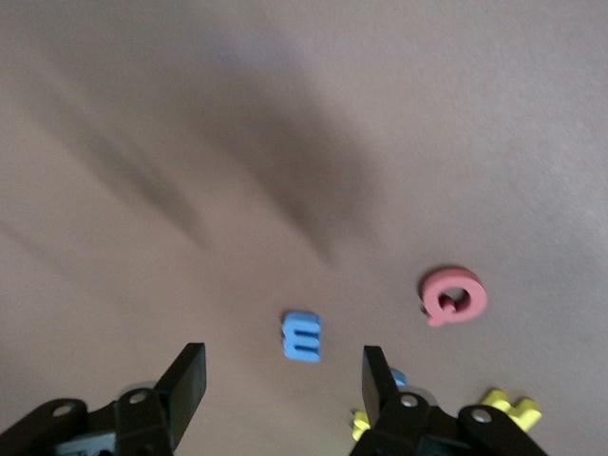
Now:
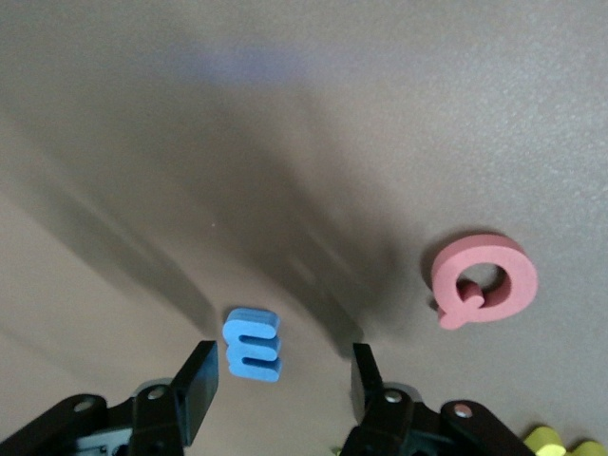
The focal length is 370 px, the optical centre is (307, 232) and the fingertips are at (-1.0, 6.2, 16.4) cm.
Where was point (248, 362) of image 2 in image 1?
[298, 348]
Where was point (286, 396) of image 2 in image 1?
[322, 372]
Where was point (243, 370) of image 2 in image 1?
[294, 354]
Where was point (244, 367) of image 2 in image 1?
[295, 351]
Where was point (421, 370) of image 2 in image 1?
[415, 353]
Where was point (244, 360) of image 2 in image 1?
[295, 347]
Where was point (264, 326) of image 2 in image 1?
[311, 324]
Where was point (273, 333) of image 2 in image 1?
[317, 329]
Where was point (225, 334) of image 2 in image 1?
[283, 329]
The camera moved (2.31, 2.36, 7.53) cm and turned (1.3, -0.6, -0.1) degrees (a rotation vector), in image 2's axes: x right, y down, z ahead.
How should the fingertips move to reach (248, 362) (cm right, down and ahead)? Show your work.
Same point in image 1: (298, 348)
Lens distortion: small
With the camera's turn undone = (298, 348) rotated by (-1.3, 0.6, 0.1) degrees = (302, 357)
Shift in x = 302 − 248 = 54 px
Pixels from centre = 302 − 307 = -5 px
Depth = (focal length × move right − pixels from centre × move ahead) ÷ shift = (370 × 2.31 − (-5) × 7.53) ÷ 54 = (854.7 − (-37.65)) ÷ 54 = 892.35 ÷ 54 = 16.5 cm
Right of the camera = (x − centre x) × depth ÷ focal length = (248 − 307) × 16.5 ÷ 370 = -2.6 cm
Down from the camera = (y − centre y) × depth ÷ focal length = (362 − 232) × 16.5 ÷ 370 = 5.8 cm
From the fingertips = (right, down, depth) − fingertips = (-2.6, 5.8, 16.5) − (-1.0, 6.2, 16.4) = (-1.6, -0.4, 0.1) cm
Is that point where the fingertips would close? yes
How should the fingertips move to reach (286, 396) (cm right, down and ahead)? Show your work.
Same point in image 1: (322, 372)
Lens distortion: small
With the camera's turn undone = (322, 372) rotated by (-1.3, 0.6, 0.1) degrees = (326, 382)
Shift in x = 326 − 286 = 40 px
Pixels from centre = 326 − 307 = 19 px
Depth = (focal length × move right − pixels from centre × move ahead) ÷ shift = (370 × 2.31 − 19 × 7.53) ÷ 40 = (854.7 − 143.07) ÷ 40 = 711.63 ÷ 40 = 17.8 cm
Right of the camera = (x − centre x) × depth ÷ focal length = (286 − 307) × 17.8 ÷ 370 = -1.0 cm
Down from the camera = (y − centre y) × depth ÷ focal length = (396 − 232) × 17.8 ÷ 370 = 7.9 cm
From the fingertips = (right, down, depth) − fingertips = (-1.0, 7.9, 17.8) − (-1.0, 6.2, 16.4) = (0.0, 1.7, 1.4) cm
Is that point where the fingertips would close? no
